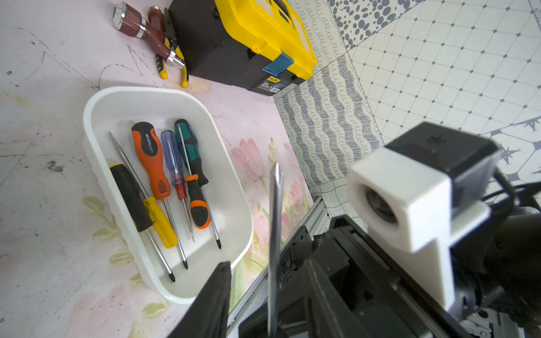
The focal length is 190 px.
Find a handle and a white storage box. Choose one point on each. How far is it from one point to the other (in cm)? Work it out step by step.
Handle: at (183, 128), depth ≈ 30.7 cm
White storage box: at (117, 107), depth ≈ 23.5 cm
Difference in the image plane ≈ 5.2 cm
Depth difference = 30.7 - 23.5 = 7.2 cm
Straight-line distance = √(difference in the image plane² + depth difference²) = √(5.2² + 7.2²) = 8.9 cm
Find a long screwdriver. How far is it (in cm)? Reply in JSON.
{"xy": [147, 144], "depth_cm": 25.2}
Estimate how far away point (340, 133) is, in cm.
66.8
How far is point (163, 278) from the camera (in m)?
0.245
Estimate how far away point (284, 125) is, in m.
0.778
